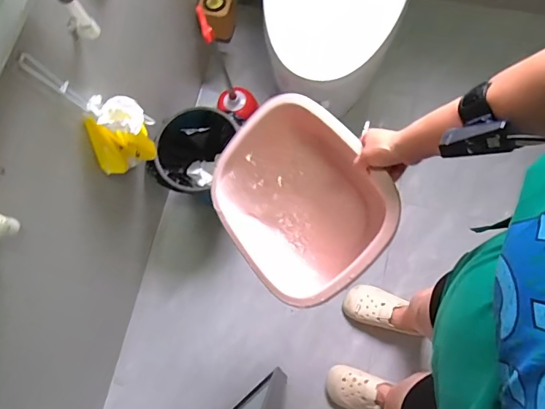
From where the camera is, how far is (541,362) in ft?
0.687

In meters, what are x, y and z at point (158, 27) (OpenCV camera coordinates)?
(-0.350, -0.546, 1.271)

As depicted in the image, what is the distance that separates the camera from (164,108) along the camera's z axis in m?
1.525

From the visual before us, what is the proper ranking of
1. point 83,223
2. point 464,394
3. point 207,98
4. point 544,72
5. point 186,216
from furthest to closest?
1. point 207,98
2. point 186,216
3. point 83,223
4. point 544,72
5. point 464,394

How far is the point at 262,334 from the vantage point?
52.15 inches

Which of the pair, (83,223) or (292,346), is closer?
(83,223)

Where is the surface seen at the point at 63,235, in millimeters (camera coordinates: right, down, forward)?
(-495, 74, 980)

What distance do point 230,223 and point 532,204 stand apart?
0.572 metres

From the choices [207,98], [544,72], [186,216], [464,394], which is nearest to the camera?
[464,394]

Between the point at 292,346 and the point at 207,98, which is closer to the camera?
the point at 292,346

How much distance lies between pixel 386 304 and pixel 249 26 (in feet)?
3.858

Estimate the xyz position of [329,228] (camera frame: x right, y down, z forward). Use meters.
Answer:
(0.110, 0.048, 0.804)

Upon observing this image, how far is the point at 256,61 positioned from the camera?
160.3cm

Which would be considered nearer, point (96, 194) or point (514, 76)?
point (514, 76)

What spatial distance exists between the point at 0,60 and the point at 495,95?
0.643 meters

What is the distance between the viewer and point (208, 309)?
139.0 cm

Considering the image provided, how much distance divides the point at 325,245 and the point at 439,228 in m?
0.706

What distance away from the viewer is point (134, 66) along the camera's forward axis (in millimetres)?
1352

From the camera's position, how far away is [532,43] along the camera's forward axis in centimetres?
156.4

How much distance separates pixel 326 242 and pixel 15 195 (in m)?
0.651

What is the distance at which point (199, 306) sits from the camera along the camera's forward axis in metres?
1.399

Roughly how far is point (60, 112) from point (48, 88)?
2.28 inches

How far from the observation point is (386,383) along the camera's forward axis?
1.154 meters
